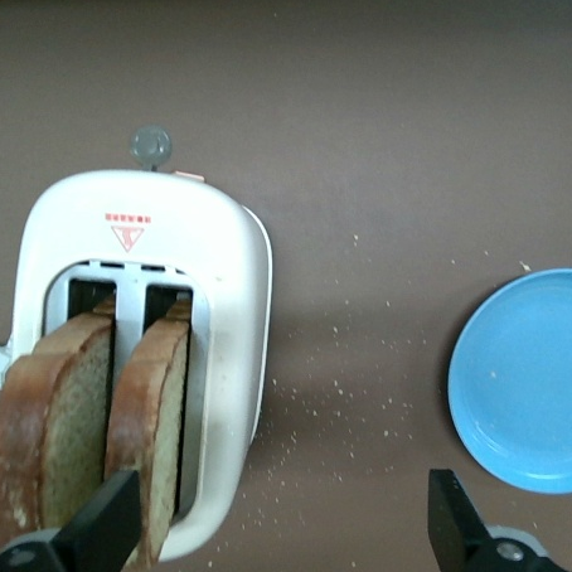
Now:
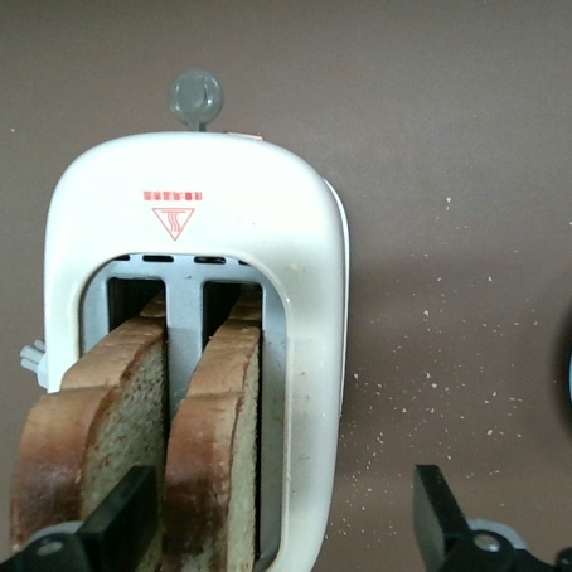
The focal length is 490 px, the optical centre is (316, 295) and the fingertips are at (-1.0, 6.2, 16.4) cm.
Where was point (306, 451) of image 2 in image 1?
[221, 420]
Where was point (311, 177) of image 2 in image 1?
[236, 211]
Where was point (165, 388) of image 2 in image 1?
[110, 369]
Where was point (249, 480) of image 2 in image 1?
[174, 440]
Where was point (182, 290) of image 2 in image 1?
[129, 291]
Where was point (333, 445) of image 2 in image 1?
[243, 419]
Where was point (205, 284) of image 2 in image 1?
[149, 287]
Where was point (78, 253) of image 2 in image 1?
[49, 257]
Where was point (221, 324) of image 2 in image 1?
[158, 318]
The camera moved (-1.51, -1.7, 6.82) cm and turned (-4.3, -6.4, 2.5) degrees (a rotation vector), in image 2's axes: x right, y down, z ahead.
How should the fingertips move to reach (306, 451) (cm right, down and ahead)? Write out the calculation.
Match in image 1: (221, 420)
Lens distortion: small
With the camera's turn undone = (221, 420) rotated by (4.3, 6.4, -2.5) degrees = (282, 383)
Parallax in y = 383 - 451 = -68 px
Pixels from centre = 383 - 295 = 88 px
Depth = (focal length × move down - pixels from centre × move ahead) / parallax = (490 × (-1.7) - 88 × 6.82) / (-68) = (-833 - 600.16) / (-68) = -1433.16 / (-68) = 21.1 cm
Right of the camera = (x - centre x) × depth / focal length = (306 - 316) × 21.1 / 490 = -0.4 cm
Down from the camera = (y - centre y) × depth / focal length = (451 - 295) × 21.1 / 490 = 6.7 cm
From the fingertips = (right, down, depth) - fingertips = (-0.4, 6.7, 21.1) - (-1.0, 6.2, 16.4) = (0.6, 0.5, 4.7) cm
Between the fingers? no
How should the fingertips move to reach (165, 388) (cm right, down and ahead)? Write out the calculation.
Match in image 1: (110, 369)
Lens distortion: small
With the camera's turn undone = (110, 369) rotated by (4.3, 6.4, -2.5) degrees = (176, 337)
Parallax in y = 337 - 388 = -51 px
Pixels from centre = 337 - 295 = 42 px
Depth = (focal length × move down - pixels from centre × move ahead) / parallax = (490 × (-1.7) - 42 × 6.82) / (-51) = (-833 - 286.44) / (-51) = -1119.44 / (-51) = 21.9 cm
Right of the camera = (x - centre x) × depth / focal length = (165 - 316) × 21.9 / 490 = -6.7 cm
Down from the camera = (y - centre y) × depth / focal length = (388 - 295) × 21.9 / 490 = 4.2 cm
From the fingertips = (right, down, depth) - fingertips = (-6.7, 4.2, 21.9) - (-1.0, 6.2, 16.4) = (-5.7, -2.0, 5.5) cm
Between the fingers? no
